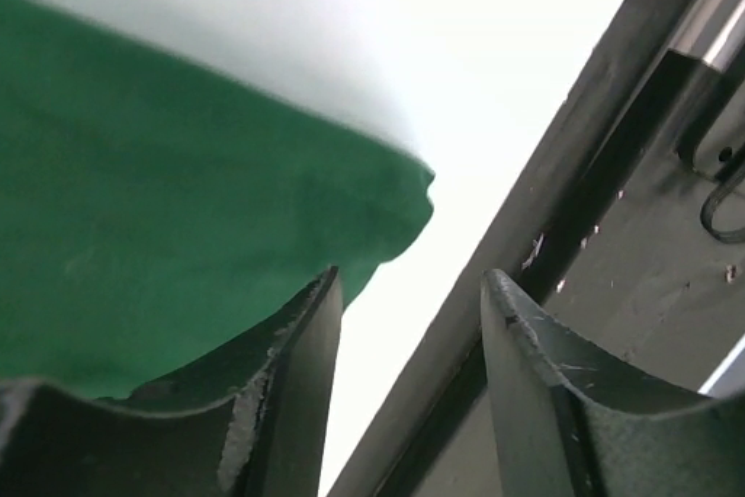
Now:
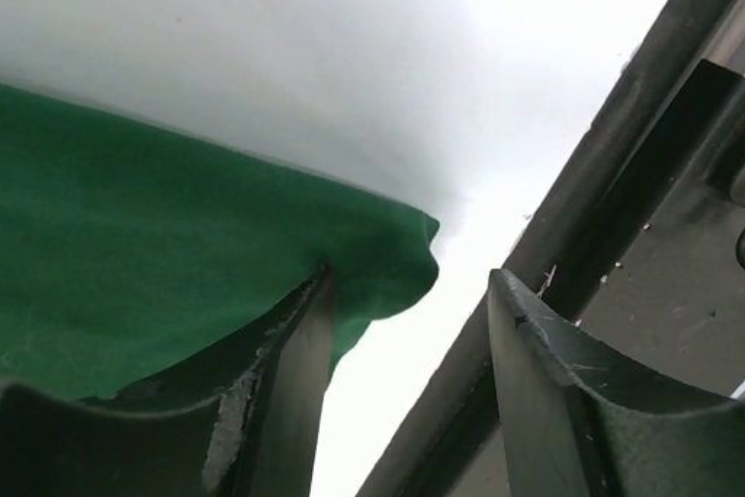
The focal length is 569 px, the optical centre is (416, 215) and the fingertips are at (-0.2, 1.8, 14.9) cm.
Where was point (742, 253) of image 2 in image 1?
[705, 218]
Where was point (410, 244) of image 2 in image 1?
[410, 187]
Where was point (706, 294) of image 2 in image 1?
[680, 264]
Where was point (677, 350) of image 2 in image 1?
[656, 319]
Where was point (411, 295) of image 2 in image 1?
[411, 236]
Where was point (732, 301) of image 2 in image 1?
[704, 273]
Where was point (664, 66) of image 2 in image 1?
[635, 53]
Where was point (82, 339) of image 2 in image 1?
[133, 254]
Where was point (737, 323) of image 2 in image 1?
[710, 293]
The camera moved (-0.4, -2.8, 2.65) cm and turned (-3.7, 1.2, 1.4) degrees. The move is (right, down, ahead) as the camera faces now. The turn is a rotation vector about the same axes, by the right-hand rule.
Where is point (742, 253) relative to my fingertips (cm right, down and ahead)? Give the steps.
Same point in image 1: (705, 218)
Lens distortion: small
With the camera's turn undone = (705, 218) rotated by (3.7, -1.2, -1.4) degrees = (690, 175)
Disparity in y = 175 - 253 = -78 px
Pixels from centre = 175 - 215 = -40 px
Depth = (focal length × move down - pixels from centre × move ahead) / disparity = (569 × (-2.8) - (-40) × 2.65) / (-78) = (-1593.2 - (-106)) / (-78) = -1487.2 / (-78) = 19.1 cm
Right of the camera = (x - centre x) × depth / focal length = (742 - 416) × 19.1 / 569 = 10.9 cm
Down from the camera = (y - centre y) × depth / focal length = (253 - 215) × 19.1 / 569 = 1.3 cm
From the fingertips = (right, down, depth) - fingertips = (10.9, 1.3, 19.1) - (-0.2, 1.8, 14.9) = (11.1, -0.5, 4.2) cm
Between the fingers? no
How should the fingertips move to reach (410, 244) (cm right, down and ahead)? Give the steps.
Same point in image 1: (410, 187)
Lens distortion: small
With the camera's turn undone = (410, 187) rotated by (3.7, -1.2, -1.4) degrees = (397, 150)
Disparity in y = 150 - 244 = -94 px
Pixels from centre = 150 - 215 = -65 px
Depth = (focal length × move down - pixels from centre × move ahead) / disparity = (569 × (-2.8) - (-65) × 2.65) / (-94) = (-1593.2 - (-172.25)) / (-94) = -1420.95 / (-94) = 15.1 cm
Right of the camera = (x - centre x) × depth / focal length = (410 - 416) × 15.1 / 569 = -0.2 cm
Down from the camera = (y - centre y) × depth / focal length = (244 - 215) × 15.1 / 569 = 0.8 cm
From the fingertips = (right, down, depth) - fingertips = (-0.2, 0.8, 15.1) - (-0.2, 1.8, 14.9) = (0.0, -1.0, 0.2) cm
Between the fingers? maybe
